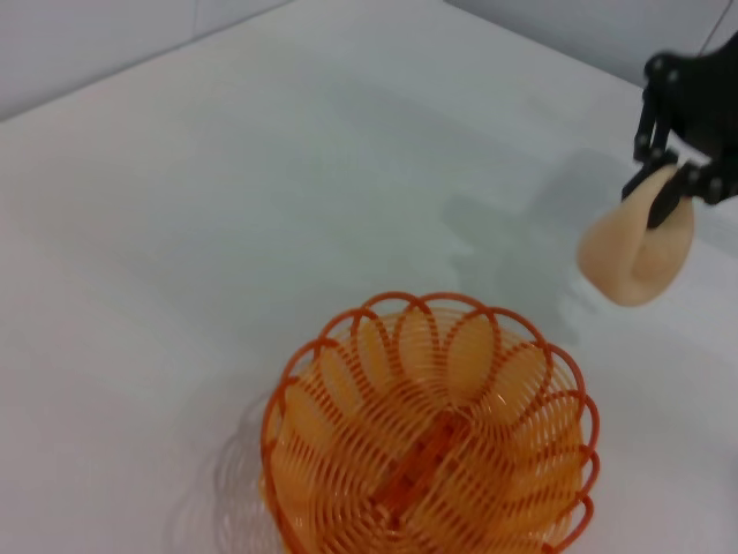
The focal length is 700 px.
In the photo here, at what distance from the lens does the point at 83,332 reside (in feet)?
1.124

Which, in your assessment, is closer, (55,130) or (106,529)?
(106,529)

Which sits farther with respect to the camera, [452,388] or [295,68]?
[295,68]

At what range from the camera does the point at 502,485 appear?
31.7cm

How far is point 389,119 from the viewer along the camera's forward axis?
60.0 cm

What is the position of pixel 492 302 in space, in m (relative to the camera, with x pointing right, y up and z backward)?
(0.085, -0.015, -0.454)

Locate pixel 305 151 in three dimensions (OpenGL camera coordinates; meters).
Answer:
(-0.042, 0.096, -0.523)

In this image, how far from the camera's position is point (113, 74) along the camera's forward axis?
537 millimetres

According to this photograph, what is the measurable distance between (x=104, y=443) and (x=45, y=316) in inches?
3.11

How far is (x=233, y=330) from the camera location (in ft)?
1.218

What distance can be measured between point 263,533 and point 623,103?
26.29 inches

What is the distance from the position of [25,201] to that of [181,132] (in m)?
0.129

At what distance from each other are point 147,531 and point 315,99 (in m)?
0.399

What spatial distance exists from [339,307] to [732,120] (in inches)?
8.75

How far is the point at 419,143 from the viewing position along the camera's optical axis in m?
0.584

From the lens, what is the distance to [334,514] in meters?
0.286

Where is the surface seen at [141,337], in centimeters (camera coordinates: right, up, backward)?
(-10.9, -2.9, -35.0)

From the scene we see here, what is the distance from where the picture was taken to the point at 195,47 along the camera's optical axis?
59.6 centimetres

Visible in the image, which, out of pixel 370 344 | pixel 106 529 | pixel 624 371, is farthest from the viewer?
pixel 624 371

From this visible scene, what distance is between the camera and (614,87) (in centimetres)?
82.1

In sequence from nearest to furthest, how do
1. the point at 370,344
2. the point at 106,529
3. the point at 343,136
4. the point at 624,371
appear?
1. the point at 106,529
2. the point at 370,344
3. the point at 624,371
4. the point at 343,136

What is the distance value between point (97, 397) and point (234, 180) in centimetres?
19.6

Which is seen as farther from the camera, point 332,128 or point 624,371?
point 332,128
